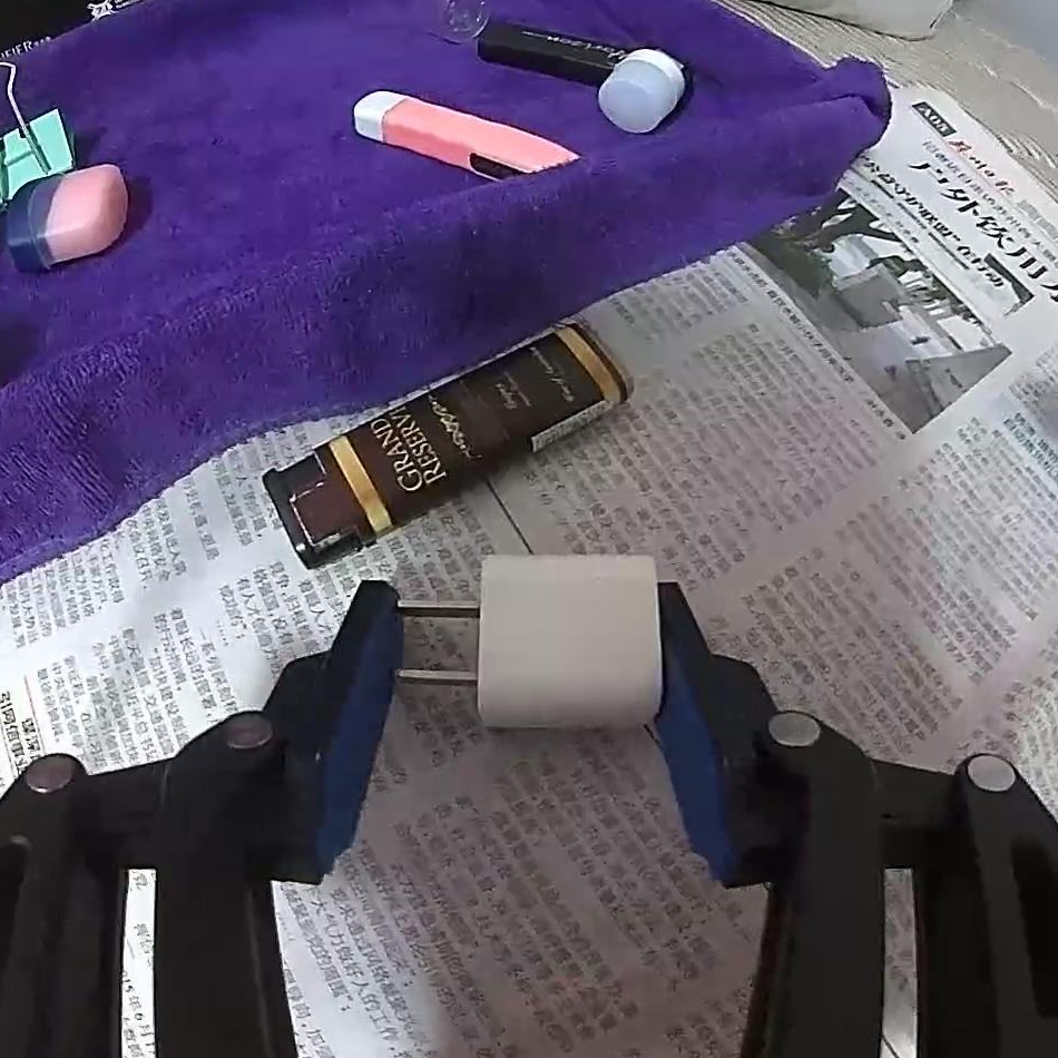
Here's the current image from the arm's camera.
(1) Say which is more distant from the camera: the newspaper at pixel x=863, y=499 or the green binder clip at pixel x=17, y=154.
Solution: The green binder clip is the farther one.
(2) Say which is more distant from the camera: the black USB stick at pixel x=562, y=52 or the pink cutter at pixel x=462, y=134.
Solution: The black USB stick is the farther one.
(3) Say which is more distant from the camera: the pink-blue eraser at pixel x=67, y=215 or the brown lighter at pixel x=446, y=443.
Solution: The pink-blue eraser is the farther one.
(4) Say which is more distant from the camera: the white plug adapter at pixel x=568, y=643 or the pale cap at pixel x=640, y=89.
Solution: The pale cap is the farther one.
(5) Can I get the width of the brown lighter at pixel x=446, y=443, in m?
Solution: About 0.022 meters across.
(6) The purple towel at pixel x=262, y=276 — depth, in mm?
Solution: The camera is 123 millimeters from the purple towel at pixel x=262, y=276.
